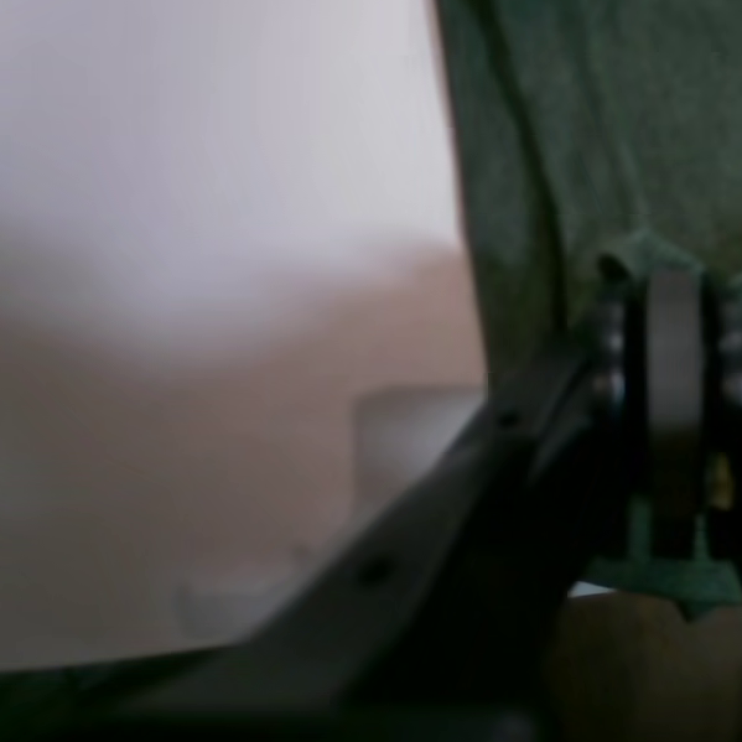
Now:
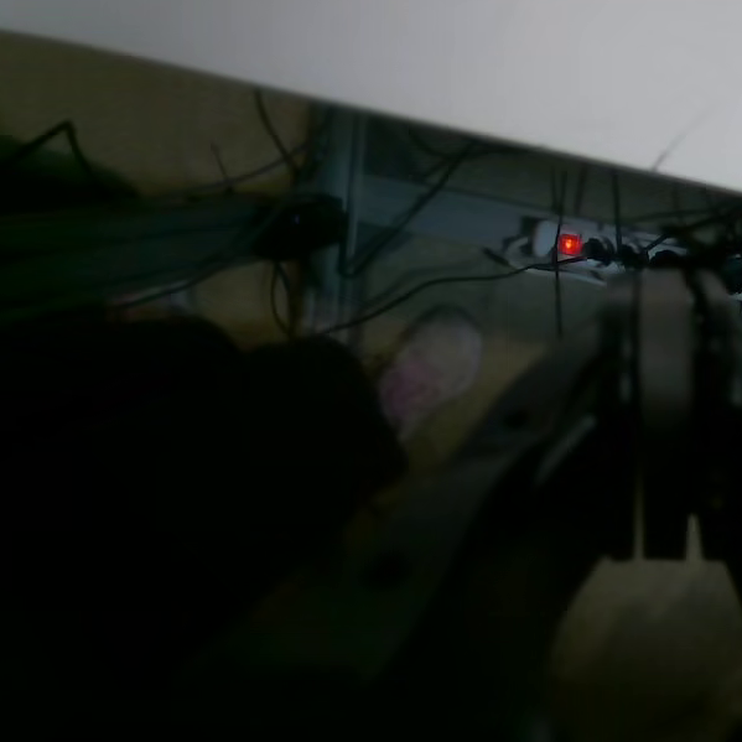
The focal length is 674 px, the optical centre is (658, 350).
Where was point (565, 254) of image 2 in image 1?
hidden
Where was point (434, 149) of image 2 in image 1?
hidden
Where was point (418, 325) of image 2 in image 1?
hidden
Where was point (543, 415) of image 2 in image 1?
on the gripper
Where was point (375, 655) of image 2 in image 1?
on the gripper
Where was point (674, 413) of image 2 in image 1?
on the gripper
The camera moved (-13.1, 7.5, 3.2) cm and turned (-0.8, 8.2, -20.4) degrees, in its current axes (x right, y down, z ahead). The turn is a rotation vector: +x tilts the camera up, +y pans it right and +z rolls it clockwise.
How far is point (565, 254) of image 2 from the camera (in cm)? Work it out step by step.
Match in image 1: hidden, so can't triangulate
Depth: about 80.9 cm
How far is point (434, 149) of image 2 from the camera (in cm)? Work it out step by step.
Match in image 1: hidden, so can't triangulate
Depth: about 81.1 cm
